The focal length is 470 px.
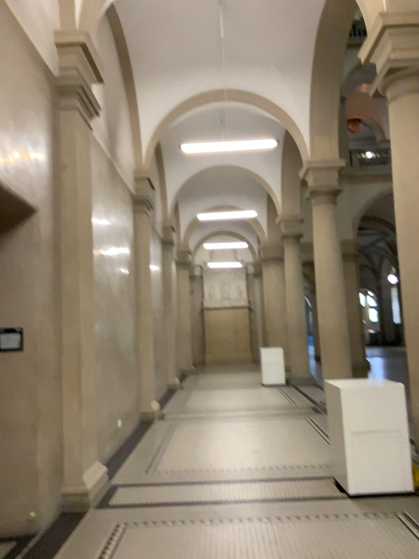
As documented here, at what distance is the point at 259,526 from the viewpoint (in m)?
3.69

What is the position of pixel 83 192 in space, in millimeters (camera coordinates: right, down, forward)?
(-1348, -906, 4945)

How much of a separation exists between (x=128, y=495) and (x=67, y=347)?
4.95 feet

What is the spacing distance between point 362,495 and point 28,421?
301 cm

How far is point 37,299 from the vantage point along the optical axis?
409cm

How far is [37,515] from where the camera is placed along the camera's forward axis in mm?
3883

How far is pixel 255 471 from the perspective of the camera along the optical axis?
189 inches

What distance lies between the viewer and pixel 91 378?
487 cm

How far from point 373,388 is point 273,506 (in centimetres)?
142

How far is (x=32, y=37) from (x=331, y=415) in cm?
440

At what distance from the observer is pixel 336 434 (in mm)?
4461

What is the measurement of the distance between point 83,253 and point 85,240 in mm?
146

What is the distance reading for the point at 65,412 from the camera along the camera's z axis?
14.7 ft

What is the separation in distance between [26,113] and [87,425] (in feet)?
9.87

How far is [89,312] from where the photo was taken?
4875mm

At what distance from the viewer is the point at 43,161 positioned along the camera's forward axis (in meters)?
4.30

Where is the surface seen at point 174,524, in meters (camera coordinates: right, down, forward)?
(-0.29, 2.00, 3.81)

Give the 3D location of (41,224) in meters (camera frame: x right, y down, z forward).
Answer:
(-1.51, -0.47, 4.18)
